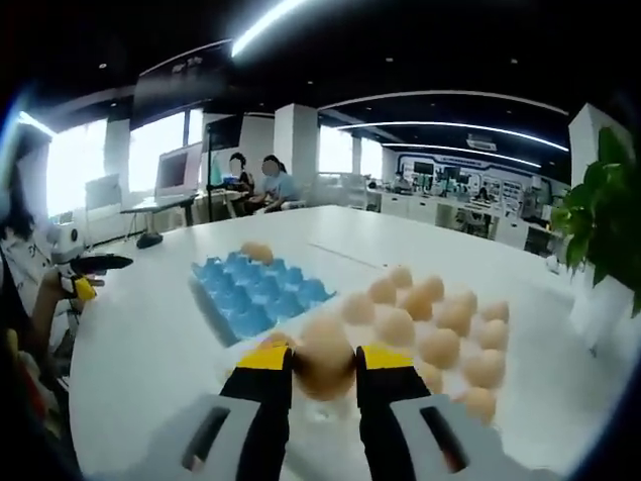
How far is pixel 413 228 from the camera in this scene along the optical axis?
78.4 centimetres

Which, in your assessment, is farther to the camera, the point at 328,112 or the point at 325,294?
the point at 328,112

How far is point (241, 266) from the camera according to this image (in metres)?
0.330

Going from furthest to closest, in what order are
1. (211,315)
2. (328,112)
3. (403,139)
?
(403,139) → (328,112) → (211,315)

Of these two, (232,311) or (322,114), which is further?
(322,114)

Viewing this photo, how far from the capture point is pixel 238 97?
10.832 ft

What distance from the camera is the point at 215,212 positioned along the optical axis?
2.204 meters

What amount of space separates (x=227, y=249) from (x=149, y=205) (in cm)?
47.1

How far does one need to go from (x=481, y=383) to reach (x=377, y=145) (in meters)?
6.741

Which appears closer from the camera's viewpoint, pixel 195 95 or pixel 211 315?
pixel 211 315

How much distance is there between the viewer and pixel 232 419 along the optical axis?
43mm

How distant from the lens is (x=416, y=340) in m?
0.177

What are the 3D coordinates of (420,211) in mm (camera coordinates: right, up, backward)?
(1233, 364, -2415)

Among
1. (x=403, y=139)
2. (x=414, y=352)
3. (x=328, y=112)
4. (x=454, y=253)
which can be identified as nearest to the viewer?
(x=414, y=352)

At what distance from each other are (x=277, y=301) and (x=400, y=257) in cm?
34.9

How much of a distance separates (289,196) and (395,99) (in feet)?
10.372

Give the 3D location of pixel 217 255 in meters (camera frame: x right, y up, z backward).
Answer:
(-0.247, -0.033, -0.468)

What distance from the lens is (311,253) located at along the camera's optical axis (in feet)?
1.648

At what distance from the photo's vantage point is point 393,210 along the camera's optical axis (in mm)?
2666

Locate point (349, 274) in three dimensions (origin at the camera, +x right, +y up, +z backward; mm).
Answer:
(56, -64, -400)

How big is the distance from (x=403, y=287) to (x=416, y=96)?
430.8 cm

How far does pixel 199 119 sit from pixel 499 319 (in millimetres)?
5154

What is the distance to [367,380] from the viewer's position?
7.0 centimetres
